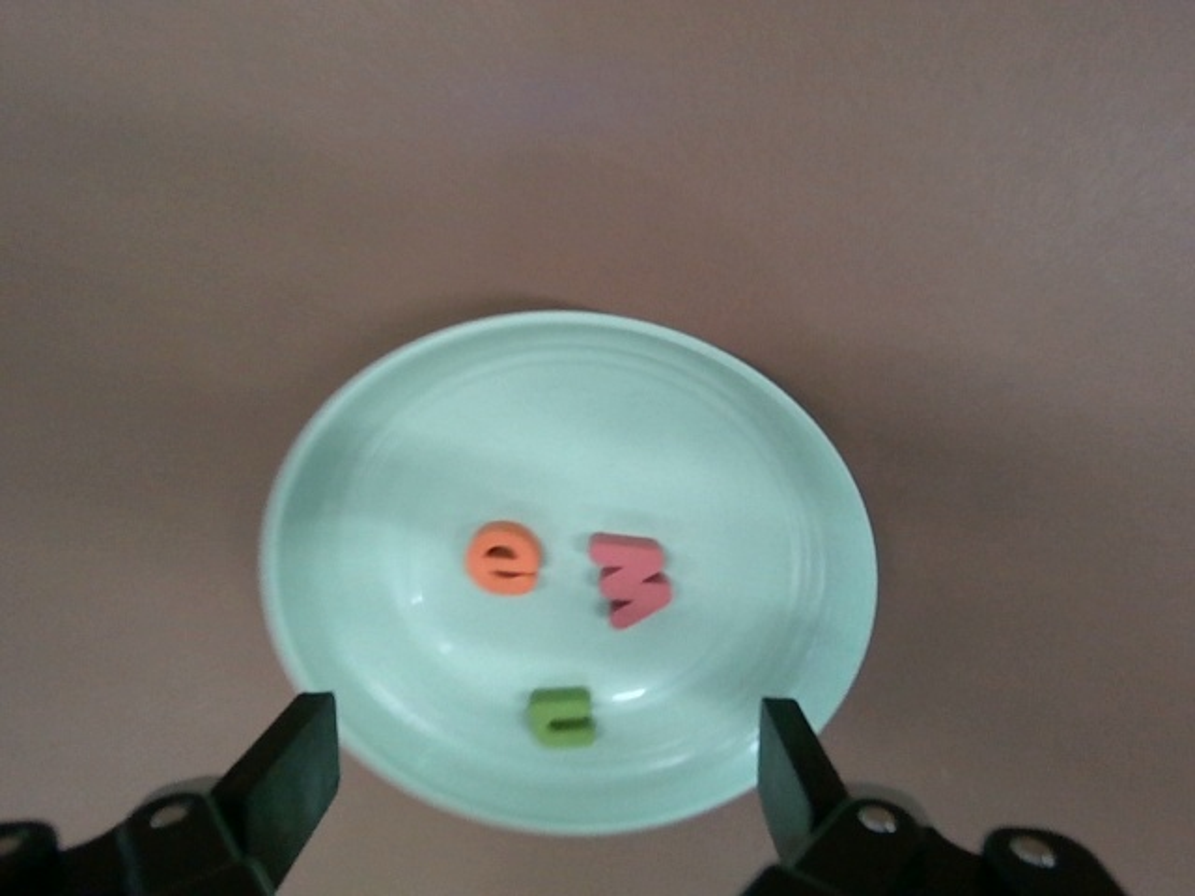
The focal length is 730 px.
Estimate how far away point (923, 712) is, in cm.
27.8
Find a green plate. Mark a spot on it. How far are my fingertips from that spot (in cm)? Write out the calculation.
Where the fingertips would meet: pixel (554, 713), depth ≈ 16.4 cm
Green plate: pixel (376, 450), depth ≈ 23.6 cm
Ahead = object depth - fingertip depth = 23.6 - 16.4 = 7.2 cm
Right of the fingertips ≈ -6.3 cm
Down from the fingertips ≈ -6.0 cm
Distance = √(ahead² + right² + down²) = √(7.2² + (-6.3)² + (-6.0)²) = 11.3 cm
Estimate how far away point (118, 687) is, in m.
0.291
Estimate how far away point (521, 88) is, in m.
0.203
